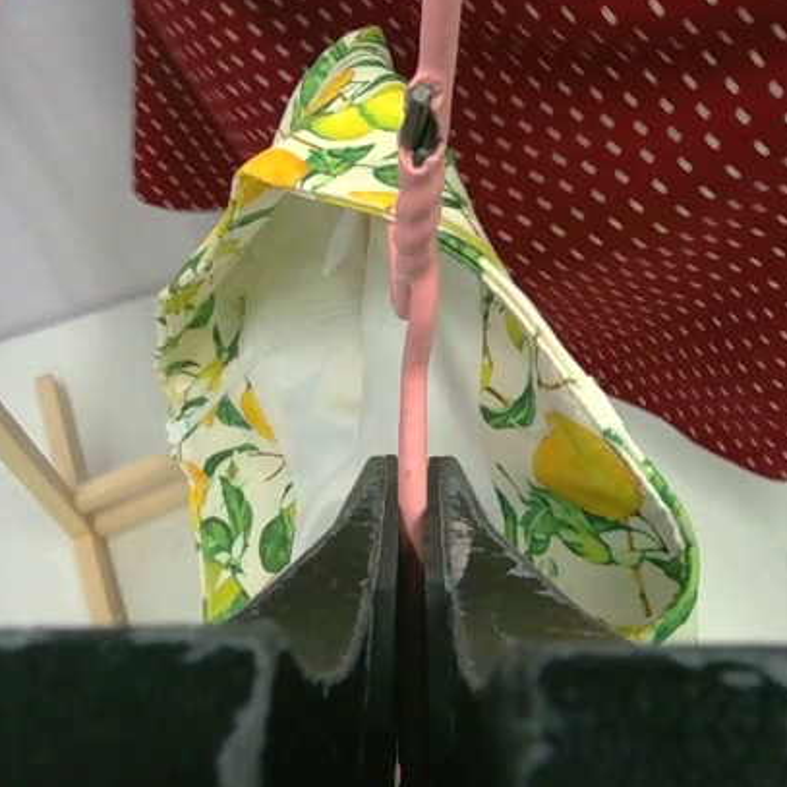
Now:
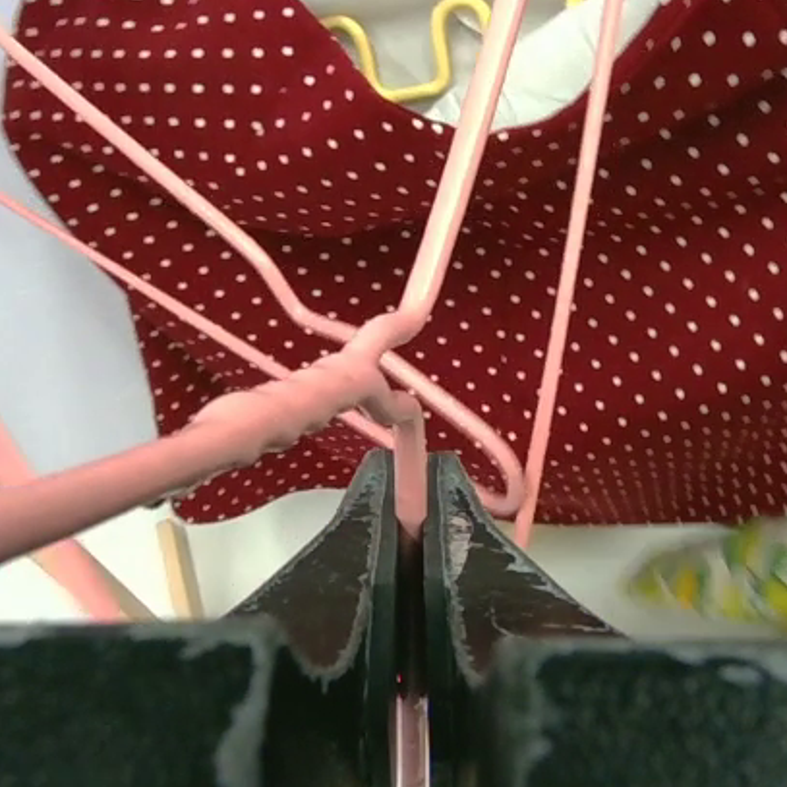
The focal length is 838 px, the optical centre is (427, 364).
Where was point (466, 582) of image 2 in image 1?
on the gripper
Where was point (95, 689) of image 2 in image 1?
on the gripper
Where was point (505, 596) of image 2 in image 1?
on the gripper
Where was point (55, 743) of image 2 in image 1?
on the gripper
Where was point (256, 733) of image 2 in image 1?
on the gripper
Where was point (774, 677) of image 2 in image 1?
on the gripper
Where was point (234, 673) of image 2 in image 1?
on the gripper
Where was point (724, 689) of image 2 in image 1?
on the gripper
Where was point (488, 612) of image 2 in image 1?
on the gripper
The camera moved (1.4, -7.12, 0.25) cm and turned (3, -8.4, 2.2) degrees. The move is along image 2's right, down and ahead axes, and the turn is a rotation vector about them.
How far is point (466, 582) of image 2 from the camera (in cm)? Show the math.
Same point in image 1: it moves with the camera, so can't triangulate
Depth ≈ 8.7 cm
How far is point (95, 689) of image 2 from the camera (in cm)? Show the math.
Same point in image 1: it moves with the camera, so can't triangulate
Depth ≈ 3.2 cm
